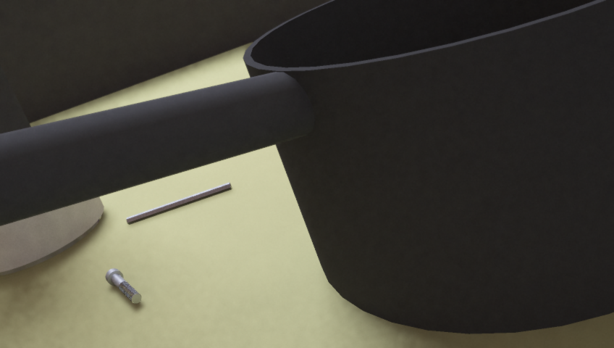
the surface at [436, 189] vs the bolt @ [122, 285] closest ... The surface at [436, 189]
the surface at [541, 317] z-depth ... 0.195m
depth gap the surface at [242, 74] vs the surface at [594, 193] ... 0.516m
